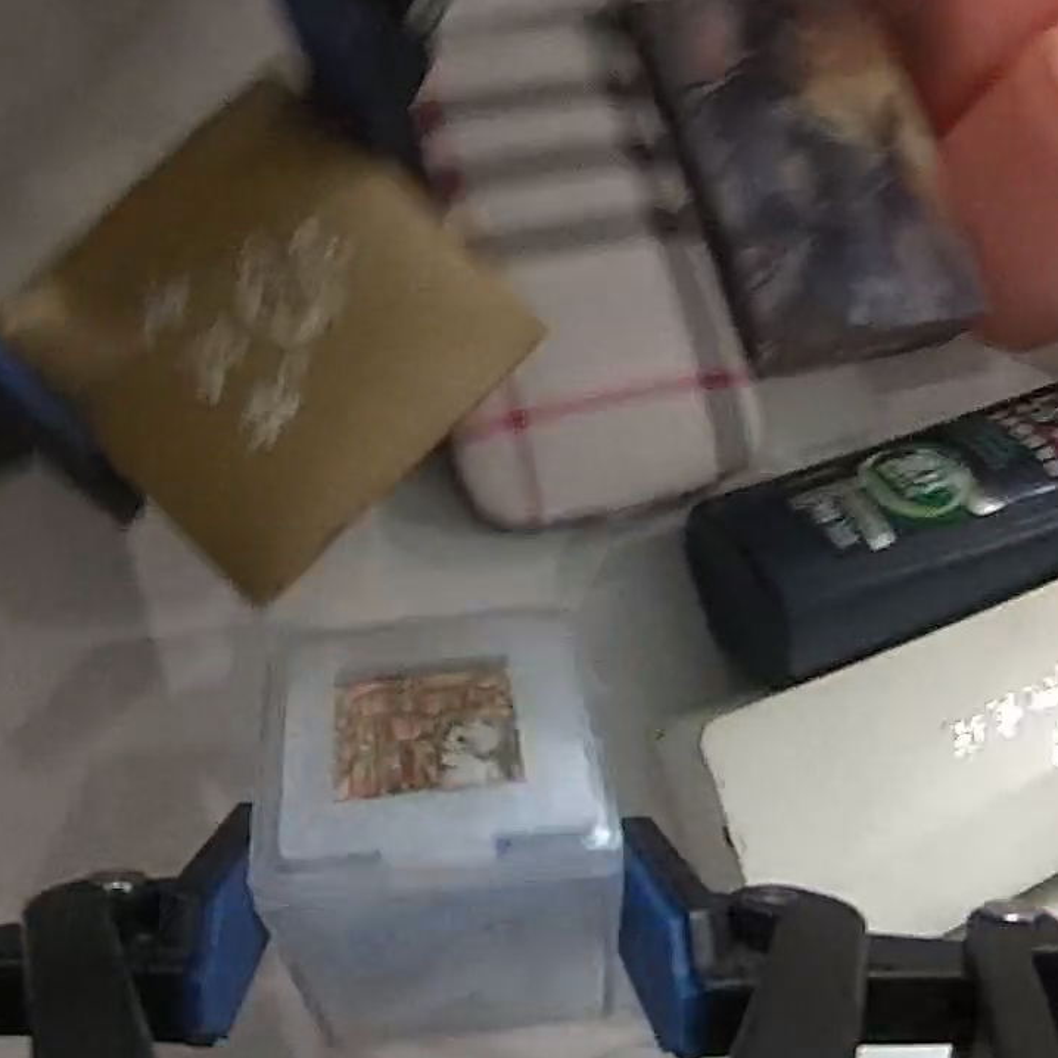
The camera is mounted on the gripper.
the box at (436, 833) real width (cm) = 4.2
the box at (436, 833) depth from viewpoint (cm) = 12.1
